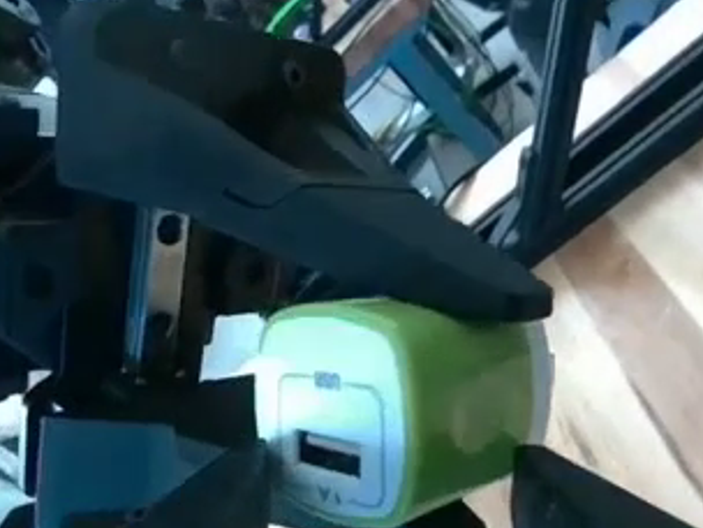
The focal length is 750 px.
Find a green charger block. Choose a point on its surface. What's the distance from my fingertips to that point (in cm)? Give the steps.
Where the fingertips would meet: at (406, 482), depth ≈ 11.0 cm
Green charger block: at (403, 392), depth ≈ 9.1 cm
Forward = object depth - fingertip depth = 9.1 - 11.0 = -1.9 cm
Right of the fingertips ≈ -0.2 cm
Down from the fingertips ≈ -1.4 cm
Total distance = √(forward² + right² + down²) = √((-1.9)² + (-0.2)² + (-1.4)²) = 2.4 cm
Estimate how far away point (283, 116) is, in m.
0.14
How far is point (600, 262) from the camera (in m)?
0.47
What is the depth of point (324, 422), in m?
0.10
